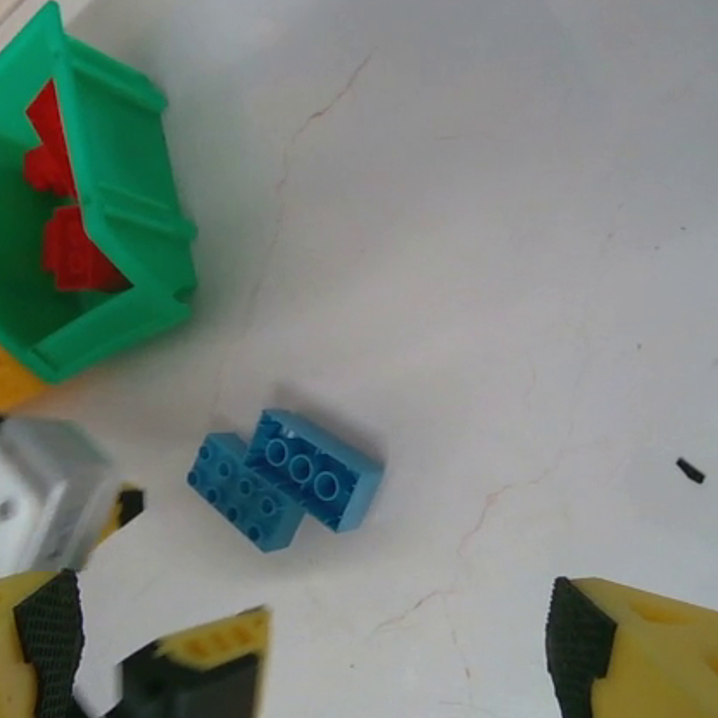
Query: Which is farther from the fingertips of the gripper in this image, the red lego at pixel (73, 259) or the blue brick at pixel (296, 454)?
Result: red lego
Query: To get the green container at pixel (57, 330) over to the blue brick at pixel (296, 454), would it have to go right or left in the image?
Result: right
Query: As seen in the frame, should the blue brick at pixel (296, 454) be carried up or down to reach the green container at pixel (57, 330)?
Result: up
